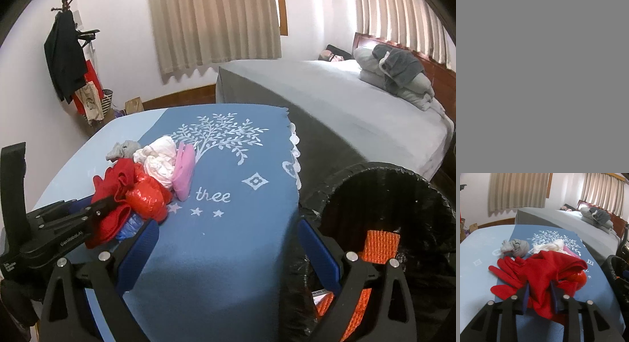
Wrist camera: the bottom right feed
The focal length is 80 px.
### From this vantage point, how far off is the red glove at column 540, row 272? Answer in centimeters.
about 10.8 cm

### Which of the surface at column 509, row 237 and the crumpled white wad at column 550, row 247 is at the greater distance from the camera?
the surface at column 509, row 237

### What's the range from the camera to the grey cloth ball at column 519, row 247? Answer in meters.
about 0.183 m

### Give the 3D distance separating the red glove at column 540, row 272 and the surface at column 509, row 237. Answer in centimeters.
about 23.1 cm

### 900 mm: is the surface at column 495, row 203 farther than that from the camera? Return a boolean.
true

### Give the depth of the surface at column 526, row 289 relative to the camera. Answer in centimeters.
about 9.1 cm

